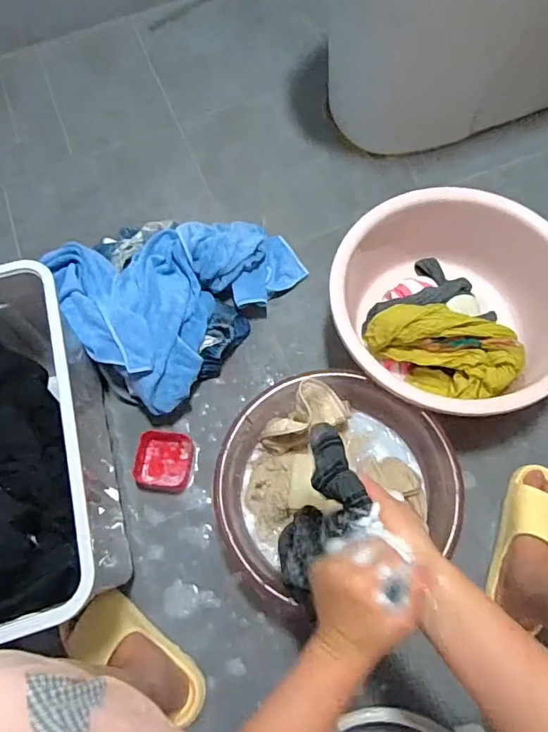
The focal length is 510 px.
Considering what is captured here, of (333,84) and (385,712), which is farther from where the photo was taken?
(333,84)

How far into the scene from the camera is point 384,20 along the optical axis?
0.959m

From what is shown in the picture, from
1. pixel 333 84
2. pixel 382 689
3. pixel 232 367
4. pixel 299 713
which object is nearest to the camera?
pixel 299 713

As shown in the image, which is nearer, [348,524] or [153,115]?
[348,524]

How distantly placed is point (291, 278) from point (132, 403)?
14.51 inches

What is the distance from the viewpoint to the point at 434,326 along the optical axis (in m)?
0.799

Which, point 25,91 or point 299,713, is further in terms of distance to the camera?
point 25,91

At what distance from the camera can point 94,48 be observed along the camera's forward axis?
117.0 cm

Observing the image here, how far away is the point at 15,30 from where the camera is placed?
1133mm

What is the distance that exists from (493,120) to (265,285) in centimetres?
60.7

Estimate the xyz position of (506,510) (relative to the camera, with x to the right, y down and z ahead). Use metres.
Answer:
(0.353, 0.220, 0.772)

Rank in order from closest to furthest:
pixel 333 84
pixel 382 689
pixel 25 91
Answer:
pixel 382 689 → pixel 333 84 → pixel 25 91

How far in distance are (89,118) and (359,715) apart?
3.958ft

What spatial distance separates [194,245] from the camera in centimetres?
88.5

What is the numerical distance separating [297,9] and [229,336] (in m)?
0.871

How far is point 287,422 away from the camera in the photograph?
743 millimetres

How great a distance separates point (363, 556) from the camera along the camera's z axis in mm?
411

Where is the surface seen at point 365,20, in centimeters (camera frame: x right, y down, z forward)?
(17.3, -65.4, 96.0)

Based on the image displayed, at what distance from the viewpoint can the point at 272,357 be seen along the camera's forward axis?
0.909m

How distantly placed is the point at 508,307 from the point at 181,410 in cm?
58.6

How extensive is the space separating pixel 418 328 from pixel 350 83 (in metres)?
0.563

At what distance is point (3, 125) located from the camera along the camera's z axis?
112.8cm

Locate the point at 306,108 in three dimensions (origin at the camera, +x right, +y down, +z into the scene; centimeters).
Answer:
(7.0, -55.8, 110.2)
